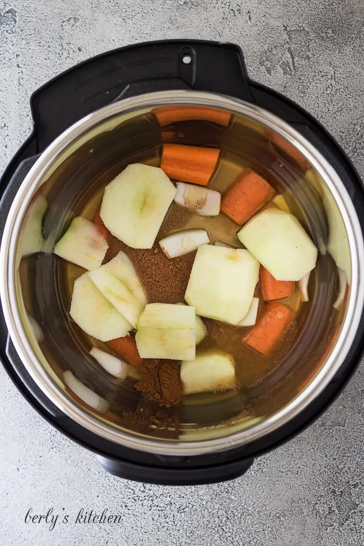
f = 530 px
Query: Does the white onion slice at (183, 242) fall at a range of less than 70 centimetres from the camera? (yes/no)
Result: yes
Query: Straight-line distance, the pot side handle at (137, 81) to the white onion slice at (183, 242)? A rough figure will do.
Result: Estimated: 13 centimetres.
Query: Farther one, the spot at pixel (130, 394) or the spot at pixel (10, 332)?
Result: The spot at pixel (130, 394) is further.
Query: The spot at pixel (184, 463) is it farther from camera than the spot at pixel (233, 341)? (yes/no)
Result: no
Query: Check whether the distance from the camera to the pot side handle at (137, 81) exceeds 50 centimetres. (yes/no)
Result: no
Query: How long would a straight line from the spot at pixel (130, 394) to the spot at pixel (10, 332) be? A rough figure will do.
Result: The distance is about 12 centimetres.
